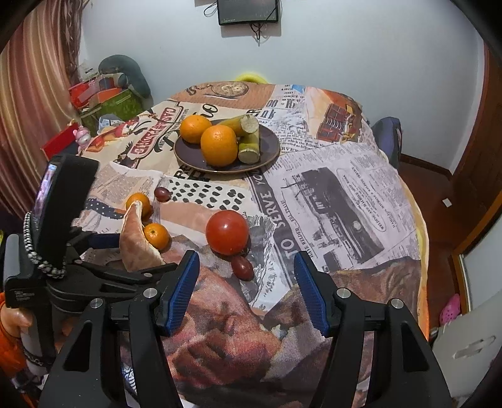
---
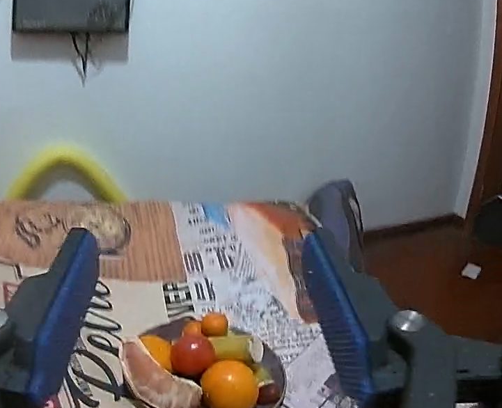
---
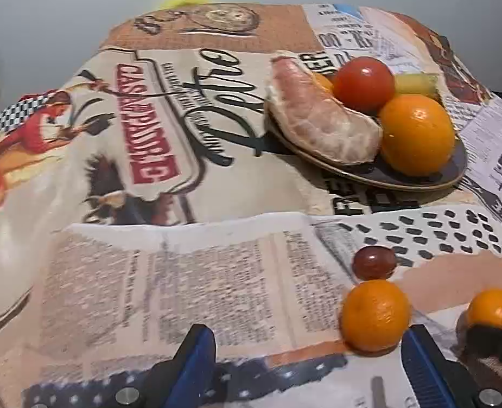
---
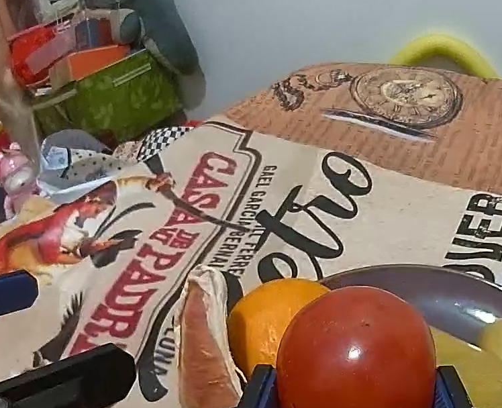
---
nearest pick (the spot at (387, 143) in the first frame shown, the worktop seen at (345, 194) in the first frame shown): The worktop seen at (345, 194) in the first frame shown.
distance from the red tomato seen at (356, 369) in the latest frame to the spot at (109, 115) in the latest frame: 1453 mm.
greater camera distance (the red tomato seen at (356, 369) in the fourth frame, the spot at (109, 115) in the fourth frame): The spot at (109, 115) in the fourth frame.
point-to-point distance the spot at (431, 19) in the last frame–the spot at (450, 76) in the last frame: 722 mm.
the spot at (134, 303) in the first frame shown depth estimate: 63 mm.
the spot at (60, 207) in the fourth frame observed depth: 380 mm.
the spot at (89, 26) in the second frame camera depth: 1215 mm.
